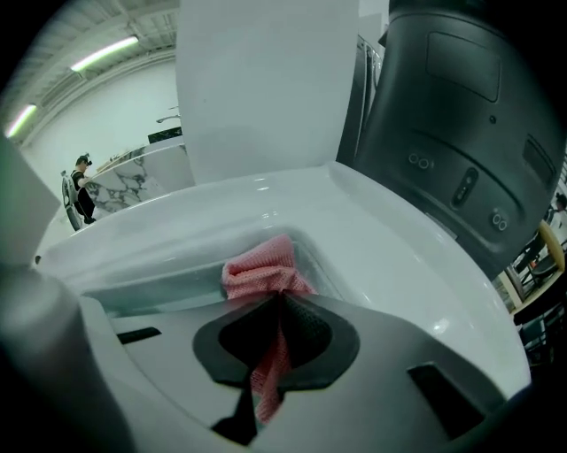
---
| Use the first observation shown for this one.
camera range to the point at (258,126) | 145 millimeters |
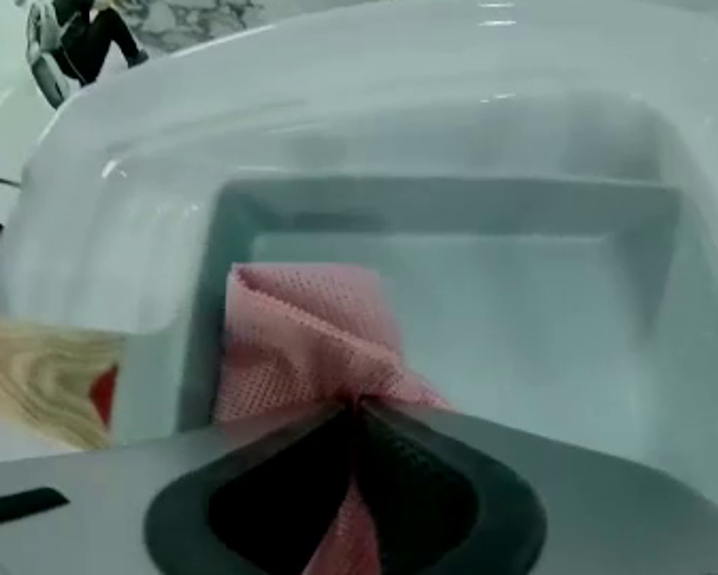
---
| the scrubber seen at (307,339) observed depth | 118 millimeters |
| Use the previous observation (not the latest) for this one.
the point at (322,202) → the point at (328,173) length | 61 millimeters |
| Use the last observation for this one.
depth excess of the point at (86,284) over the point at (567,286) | 20 millimeters |
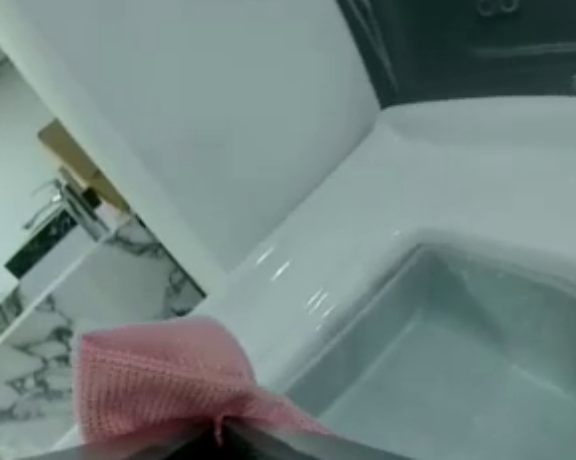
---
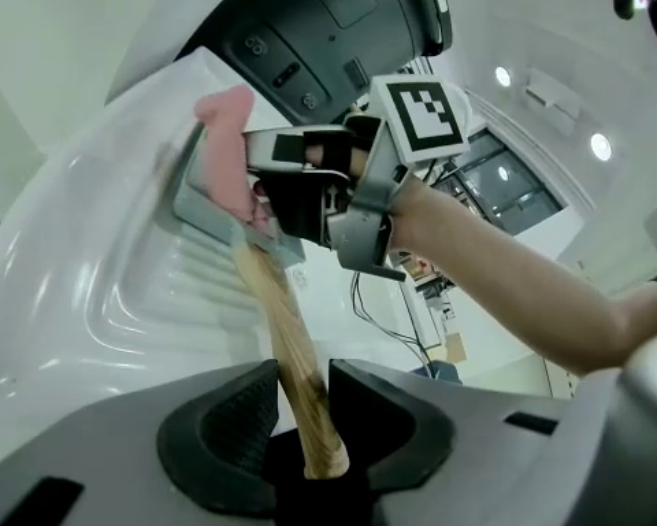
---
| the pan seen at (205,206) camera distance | 146 millimeters |
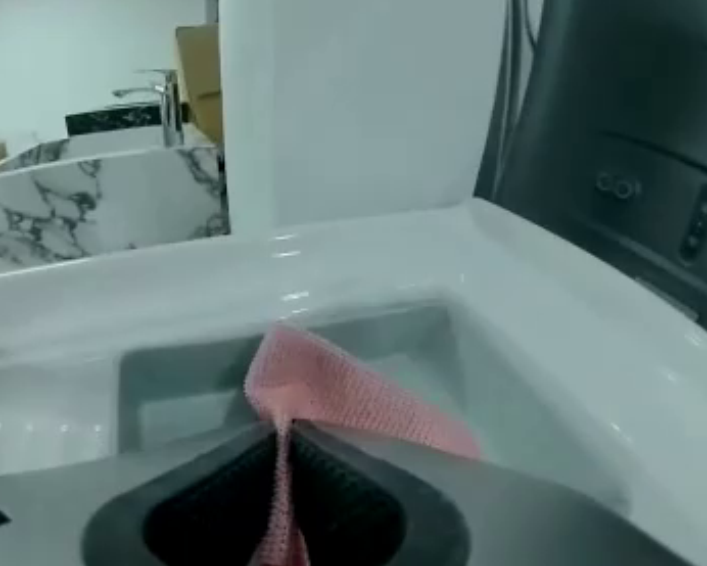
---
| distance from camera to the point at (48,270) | 128 millimeters |
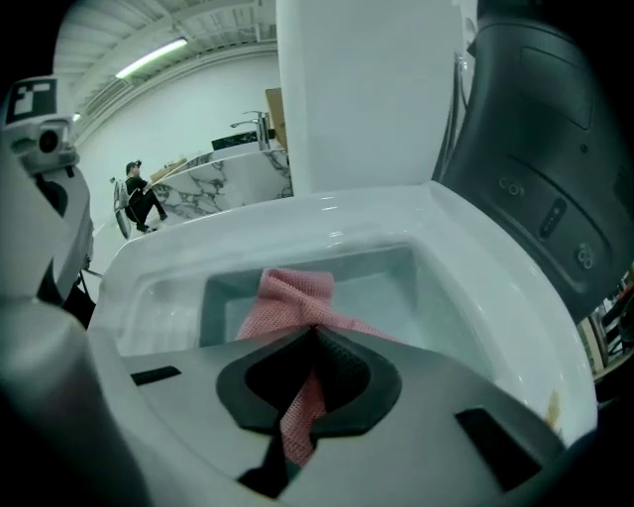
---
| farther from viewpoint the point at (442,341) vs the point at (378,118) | the point at (378,118) |
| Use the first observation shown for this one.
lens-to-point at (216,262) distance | 98 millimeters |
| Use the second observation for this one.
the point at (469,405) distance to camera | 119 millimeters |
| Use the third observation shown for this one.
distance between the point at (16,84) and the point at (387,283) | 4146 millimeters |
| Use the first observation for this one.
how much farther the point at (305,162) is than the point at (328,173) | 37 millimeters |
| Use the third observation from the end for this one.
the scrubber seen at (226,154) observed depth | 127 millimeters |
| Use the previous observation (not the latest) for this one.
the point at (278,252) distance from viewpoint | 193 millimeters |
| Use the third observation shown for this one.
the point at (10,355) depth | 326 millimeters |
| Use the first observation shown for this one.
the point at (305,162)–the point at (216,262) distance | 199 millimeters |
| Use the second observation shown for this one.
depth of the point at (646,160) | 110 millimeters |
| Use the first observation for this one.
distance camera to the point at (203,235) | 101 millimeters |
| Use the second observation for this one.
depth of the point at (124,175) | 153 millimeters |
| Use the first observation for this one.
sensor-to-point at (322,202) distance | 141 millimeters |
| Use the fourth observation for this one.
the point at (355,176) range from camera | 141 millimeters |
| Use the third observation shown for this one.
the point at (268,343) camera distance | 156 millimeters |
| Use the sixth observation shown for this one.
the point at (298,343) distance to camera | 91 millimeters |
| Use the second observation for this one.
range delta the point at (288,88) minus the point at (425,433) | 49 millimeters |
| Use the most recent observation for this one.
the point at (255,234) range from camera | 138 millimeters |
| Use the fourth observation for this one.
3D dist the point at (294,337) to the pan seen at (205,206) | 124 millimeters |
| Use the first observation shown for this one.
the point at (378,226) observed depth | 116 millimeters |
